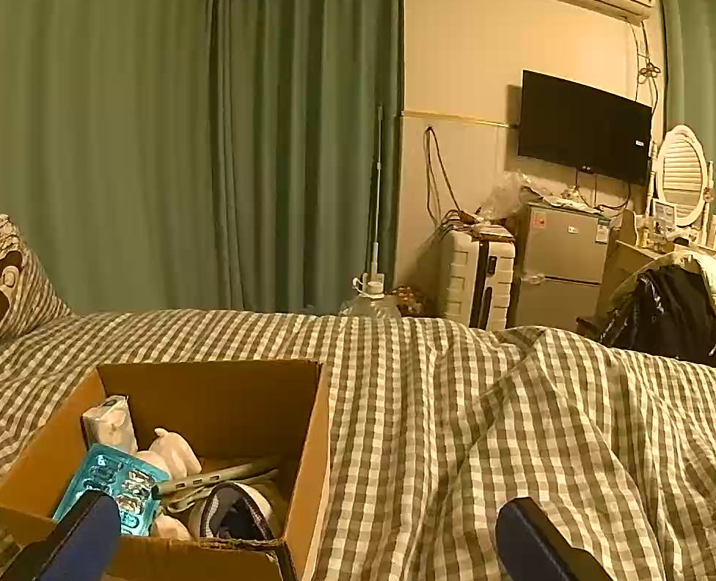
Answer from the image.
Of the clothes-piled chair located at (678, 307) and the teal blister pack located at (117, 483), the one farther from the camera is the clothes-piled chair.
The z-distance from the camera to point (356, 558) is 29.6 cm.
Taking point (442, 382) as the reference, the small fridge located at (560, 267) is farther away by 130.6 cm.
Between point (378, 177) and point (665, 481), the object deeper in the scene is point (378, 177).
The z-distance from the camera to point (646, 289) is 116.3 cm.
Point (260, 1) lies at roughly 197.3 cm from the camera.
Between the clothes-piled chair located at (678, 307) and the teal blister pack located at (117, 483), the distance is 136.1 cm.
